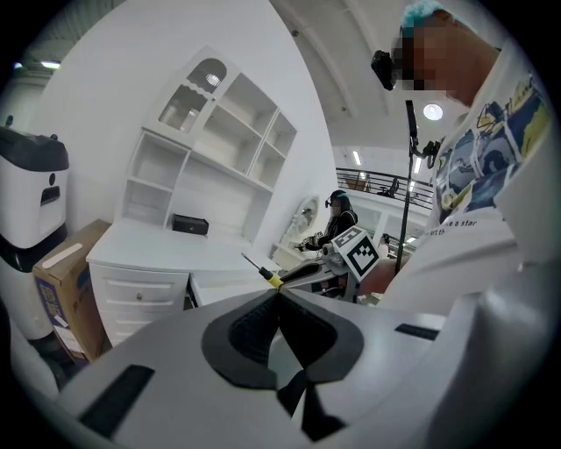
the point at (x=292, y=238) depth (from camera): 1773 millimetres
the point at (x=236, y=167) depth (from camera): 972 millimetres
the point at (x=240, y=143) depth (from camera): 963 millimetres
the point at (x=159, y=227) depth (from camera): 634 millimetres
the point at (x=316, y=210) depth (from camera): 2115 millimetres
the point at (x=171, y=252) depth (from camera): 493 millimetres
